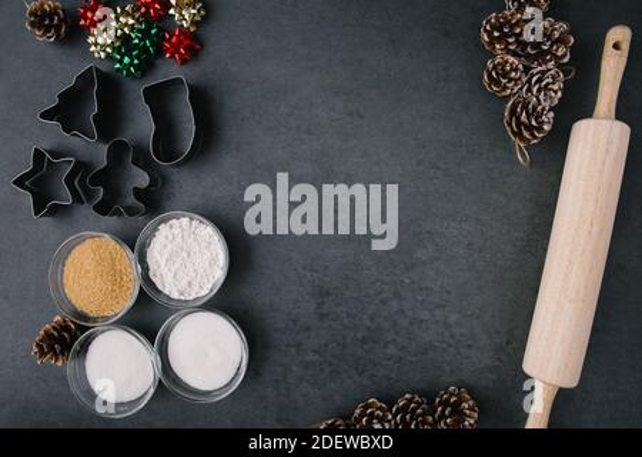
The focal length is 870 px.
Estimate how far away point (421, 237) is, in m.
0.820
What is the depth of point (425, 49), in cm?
81.9
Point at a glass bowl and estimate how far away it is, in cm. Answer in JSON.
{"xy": [146, 267], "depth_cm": 82.0}
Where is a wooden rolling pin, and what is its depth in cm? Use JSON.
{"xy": [578, 240], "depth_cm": 75.6}
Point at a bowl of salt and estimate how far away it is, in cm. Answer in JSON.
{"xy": [201, 354], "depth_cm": 81.0}
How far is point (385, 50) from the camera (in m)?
0.822
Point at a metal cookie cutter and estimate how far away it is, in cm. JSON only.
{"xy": [167, 122], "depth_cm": 84.0}
